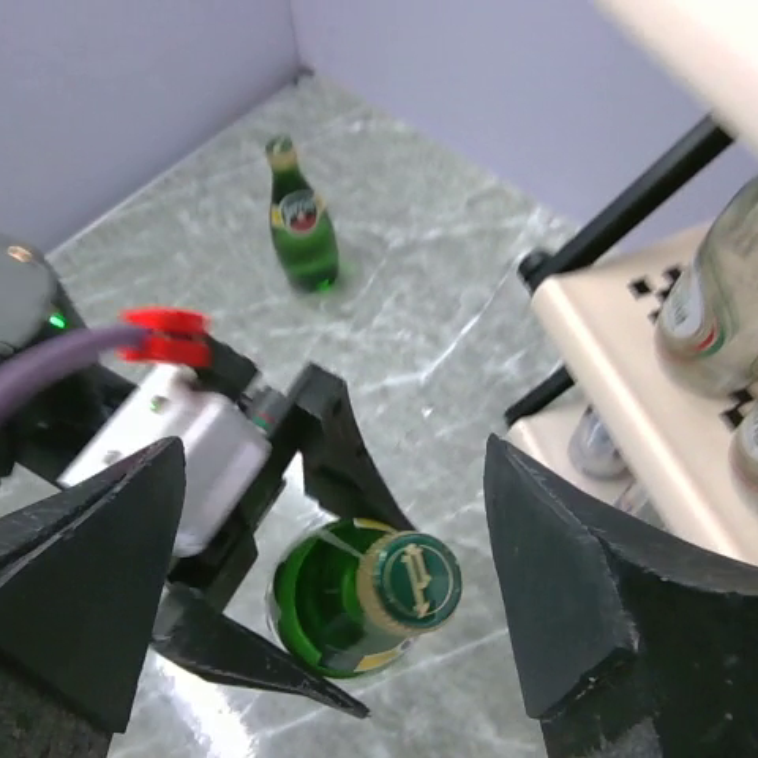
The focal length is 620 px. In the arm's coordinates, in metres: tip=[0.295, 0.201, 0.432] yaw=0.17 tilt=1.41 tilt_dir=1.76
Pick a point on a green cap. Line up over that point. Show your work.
Green cap: at (409, 572)
Spot straight below the gripper: (420, 659)
Error right in the image ≈ 0.016 m
Error up in the image ≈ -0.020 m, after correcting for the viewing angle (in raw pixels, the point is above the landing spot)
Image right, in the arm's axes = (cos(yaw), sin(yaw)) = (cos(0.17), sin(0.17)) = (0.986, 0.169)
Image up, in the arm's axes = (-sin(yaw), cos(yaw)) = (-0.169, 0.986)
Move = error right × image right + error up × image up = 0.016 × (0.986, 0.169) + (-0.020) × (-0.169, 0.986) = (0.019, -0.017) m
Goal = tip + move = (0.295, 0.201) + (0.019, -0.017) = (0.314, 0.184) m
Length of the move = √(0.019² + (-0.017)²) = 0.025 m
Lined up to begin with (within 0.02 m)? 0.025 ≥ 0.02, so no
